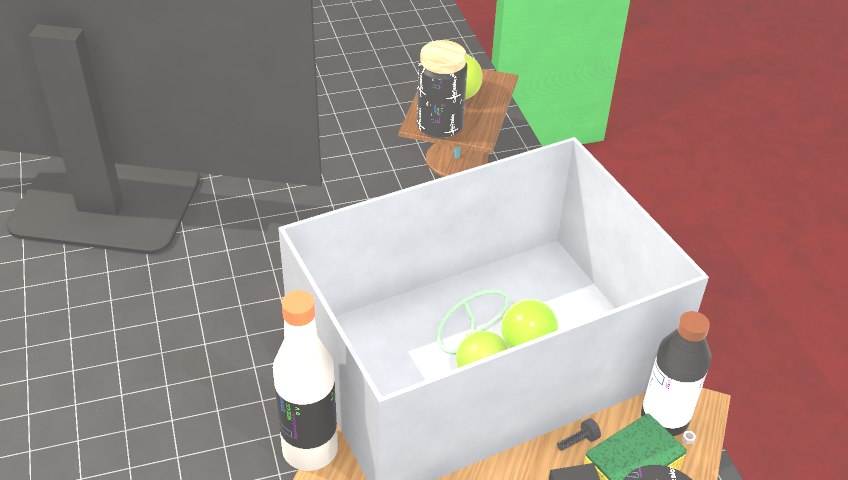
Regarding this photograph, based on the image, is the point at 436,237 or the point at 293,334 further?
the point at 436,237

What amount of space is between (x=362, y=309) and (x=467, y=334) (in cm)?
14.4

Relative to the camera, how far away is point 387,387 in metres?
1.174

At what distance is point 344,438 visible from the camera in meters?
1.125

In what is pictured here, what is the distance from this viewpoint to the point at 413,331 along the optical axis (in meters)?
1.236

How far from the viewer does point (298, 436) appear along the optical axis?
3.454 feet

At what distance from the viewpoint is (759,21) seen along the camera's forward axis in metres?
3.507

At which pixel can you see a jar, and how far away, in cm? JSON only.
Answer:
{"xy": [441, 89], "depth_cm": 128.8}

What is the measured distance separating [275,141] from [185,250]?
194 mm

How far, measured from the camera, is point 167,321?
1.243 metres

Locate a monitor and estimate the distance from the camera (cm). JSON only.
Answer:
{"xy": [152, 109], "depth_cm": 126.2}

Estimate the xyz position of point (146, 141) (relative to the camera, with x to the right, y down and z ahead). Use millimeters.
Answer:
(-349, -124, 1299)

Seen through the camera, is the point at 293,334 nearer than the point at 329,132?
Yes

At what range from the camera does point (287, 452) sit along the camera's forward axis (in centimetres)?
108.6

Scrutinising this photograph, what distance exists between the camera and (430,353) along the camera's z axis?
121.2 cm

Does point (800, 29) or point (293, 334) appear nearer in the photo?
point (293, 334)

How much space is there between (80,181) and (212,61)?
0.880 feet

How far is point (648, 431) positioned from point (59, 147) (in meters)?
0.811

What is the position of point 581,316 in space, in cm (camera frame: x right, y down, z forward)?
(19.2, 9.3, 126.1)
